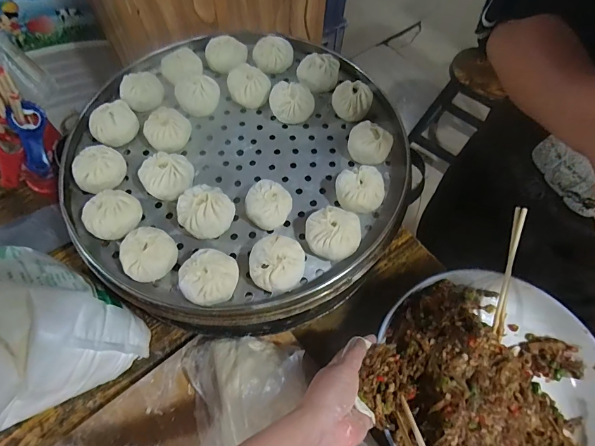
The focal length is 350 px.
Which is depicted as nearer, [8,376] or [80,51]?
[8,376]

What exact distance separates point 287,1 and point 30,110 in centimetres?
72.4

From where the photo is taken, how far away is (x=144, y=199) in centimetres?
48.5

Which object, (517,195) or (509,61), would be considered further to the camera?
(517,195)

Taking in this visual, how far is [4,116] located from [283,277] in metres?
0.451

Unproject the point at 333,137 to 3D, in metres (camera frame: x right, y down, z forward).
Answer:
(0.056, -0.131, 0.539)

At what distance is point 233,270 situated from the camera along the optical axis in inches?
16.23

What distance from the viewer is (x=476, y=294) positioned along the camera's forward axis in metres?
0.526

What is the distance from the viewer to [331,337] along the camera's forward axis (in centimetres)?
55.6

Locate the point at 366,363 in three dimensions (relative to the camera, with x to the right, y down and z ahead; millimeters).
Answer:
(86, 173, 435)

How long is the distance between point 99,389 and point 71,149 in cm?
35.0

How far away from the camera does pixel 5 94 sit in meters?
0.476

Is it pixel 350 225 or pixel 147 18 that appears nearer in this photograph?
pixel 350 225

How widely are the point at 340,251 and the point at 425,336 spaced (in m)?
0.163

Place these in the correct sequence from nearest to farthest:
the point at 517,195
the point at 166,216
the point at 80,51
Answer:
the point at 166,216
the point at 517,195
the point at 80,51

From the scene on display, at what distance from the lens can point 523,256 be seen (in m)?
0.582

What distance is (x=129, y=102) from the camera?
539 mm

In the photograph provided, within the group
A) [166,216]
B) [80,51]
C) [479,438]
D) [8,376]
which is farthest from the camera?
[80,51]

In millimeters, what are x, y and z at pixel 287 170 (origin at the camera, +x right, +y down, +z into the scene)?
(-14, -76, 514)

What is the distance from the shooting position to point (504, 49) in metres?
0.398

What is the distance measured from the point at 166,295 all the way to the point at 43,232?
0.354 m

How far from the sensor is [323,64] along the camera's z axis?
54.5cm

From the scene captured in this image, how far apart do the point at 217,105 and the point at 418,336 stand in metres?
0.448
